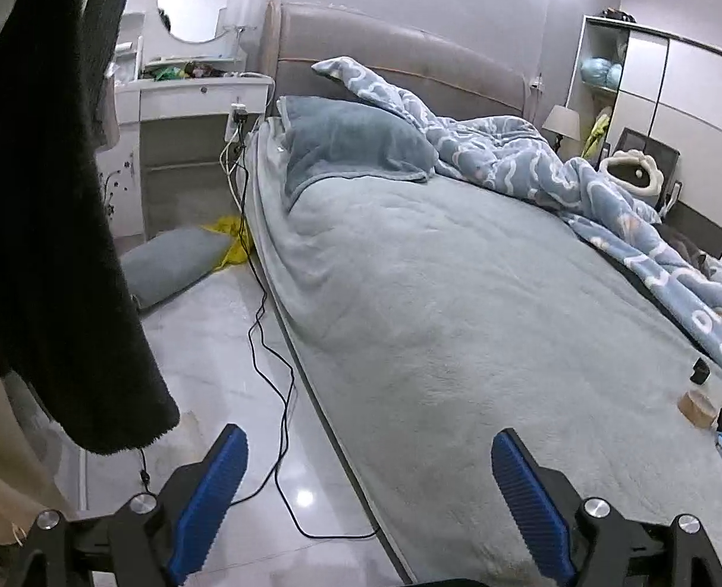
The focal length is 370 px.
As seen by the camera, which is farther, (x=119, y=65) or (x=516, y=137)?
(x=516, y=137)

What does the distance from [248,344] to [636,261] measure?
932 millimetres

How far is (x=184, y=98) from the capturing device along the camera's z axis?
1.056 metres

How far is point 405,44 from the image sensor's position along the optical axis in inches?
56.80

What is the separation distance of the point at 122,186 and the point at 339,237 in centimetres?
102.2

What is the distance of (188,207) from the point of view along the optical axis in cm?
151.5

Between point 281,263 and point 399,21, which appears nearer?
point 281,263

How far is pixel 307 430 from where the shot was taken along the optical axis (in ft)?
2.361

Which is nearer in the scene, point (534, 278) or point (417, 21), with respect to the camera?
point (534, 278)

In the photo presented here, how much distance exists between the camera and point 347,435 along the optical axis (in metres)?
0.552

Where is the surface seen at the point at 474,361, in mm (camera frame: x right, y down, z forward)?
(114, 67, 349)

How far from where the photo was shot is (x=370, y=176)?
829 mm

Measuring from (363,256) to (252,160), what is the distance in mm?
787

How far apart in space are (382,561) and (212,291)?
3.055 feet

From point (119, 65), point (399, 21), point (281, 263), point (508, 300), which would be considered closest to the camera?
point (508, 300)

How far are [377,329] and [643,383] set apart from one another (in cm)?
34.0

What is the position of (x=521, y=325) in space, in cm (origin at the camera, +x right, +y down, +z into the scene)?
(17.6, 3.2, 37.3)

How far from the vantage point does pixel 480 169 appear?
98.6 centimetres

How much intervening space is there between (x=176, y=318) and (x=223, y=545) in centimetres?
68.0

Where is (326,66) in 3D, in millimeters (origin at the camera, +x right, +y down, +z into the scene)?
(-128, -830, 1145)

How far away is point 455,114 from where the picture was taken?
1.661 m

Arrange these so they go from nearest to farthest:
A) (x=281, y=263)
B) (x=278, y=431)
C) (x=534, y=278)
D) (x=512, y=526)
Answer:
1. (x=512, y=526)
2. (x=534, y=278)
3. (x=278, y=431)
4. (x=281, y=263)

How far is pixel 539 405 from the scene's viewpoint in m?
0.287
